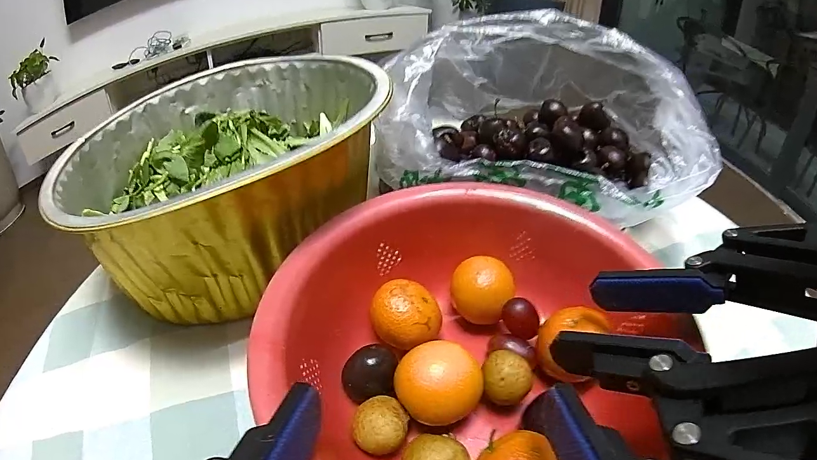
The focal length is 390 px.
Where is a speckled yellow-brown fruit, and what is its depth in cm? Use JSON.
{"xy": [378, 424], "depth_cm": 15.2}
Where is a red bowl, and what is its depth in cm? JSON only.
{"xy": [310, 321], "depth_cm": 16.4}
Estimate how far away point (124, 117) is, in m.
0.224
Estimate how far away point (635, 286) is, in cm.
14.8
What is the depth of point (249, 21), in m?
1.394
